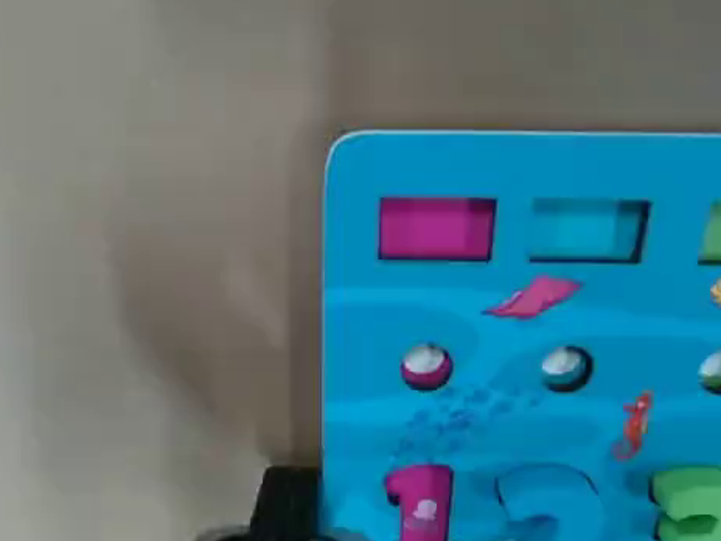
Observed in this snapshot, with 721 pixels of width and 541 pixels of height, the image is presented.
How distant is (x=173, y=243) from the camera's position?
0.446 feet

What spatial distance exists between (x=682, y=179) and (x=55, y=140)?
0.132 metres

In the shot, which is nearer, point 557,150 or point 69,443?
point 557,150

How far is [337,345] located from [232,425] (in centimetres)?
4.0

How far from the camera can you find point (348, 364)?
0.437ft

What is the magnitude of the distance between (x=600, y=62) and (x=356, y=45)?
50 millimetres

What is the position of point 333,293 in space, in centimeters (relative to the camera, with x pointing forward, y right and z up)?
(12.9, -0.6, -0.5)

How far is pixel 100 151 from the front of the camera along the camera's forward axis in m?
0.130

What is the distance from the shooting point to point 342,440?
0.138 metres

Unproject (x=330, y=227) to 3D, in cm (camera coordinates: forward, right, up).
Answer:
(12.6, -0.6, 0.9)

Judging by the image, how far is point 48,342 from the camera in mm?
141

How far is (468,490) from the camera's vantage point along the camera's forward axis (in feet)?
0.468

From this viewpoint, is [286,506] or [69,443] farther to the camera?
[69,443]

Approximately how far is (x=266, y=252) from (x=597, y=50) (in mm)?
81

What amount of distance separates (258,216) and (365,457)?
0.200 ft

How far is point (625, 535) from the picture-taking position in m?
0.148

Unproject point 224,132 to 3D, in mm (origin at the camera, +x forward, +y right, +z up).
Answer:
(130, -29, 29)

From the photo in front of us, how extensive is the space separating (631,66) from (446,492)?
0.335ft

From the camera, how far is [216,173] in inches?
5.19

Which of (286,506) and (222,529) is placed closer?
(286,506)

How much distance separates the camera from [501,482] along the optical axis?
0.141 metres
